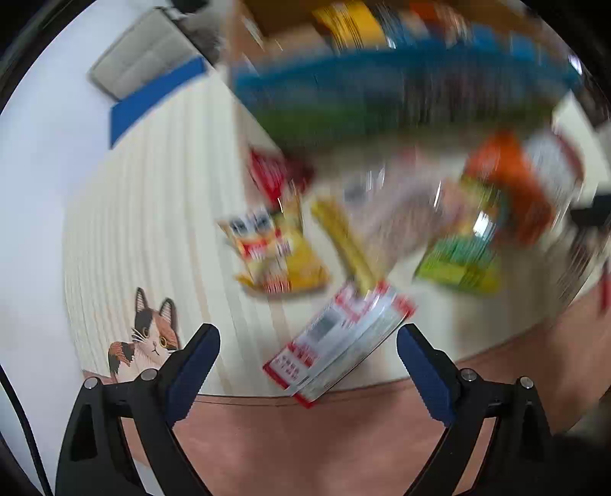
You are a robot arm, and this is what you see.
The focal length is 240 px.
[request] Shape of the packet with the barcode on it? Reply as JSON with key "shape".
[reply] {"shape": "rectangular"}
[request] What is the true 3D distance from the point at [335, 228] to the red-and-white flat packet at [340, 340]? (in centimeters) Number only.
[reply] 9.7
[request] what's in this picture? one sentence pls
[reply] A wrist-camera view of a dark two-finger gripper over a light striped surface with several colorful snack-style packets and an open box on it.
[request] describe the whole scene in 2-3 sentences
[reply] A pale striped surface holds a scatter of shiny wrapped packets, with an open box full of more items at the top. A cat picture is visible at the lower left, and a pinkish-brown area lies below the surface's edge. Two dark gripper fingers reach in from the bottom, and the far right is blurry.
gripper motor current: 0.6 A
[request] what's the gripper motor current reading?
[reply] 0.6 A
[request] Report the depth value at the point at [472, 207]. (in centimeters) Number only.
[reply] 16.7
[request] How far from the camera would you say the red-and-white flat packet at [340, 340] is? (in centimeters) Number only.
[reply] 19.6
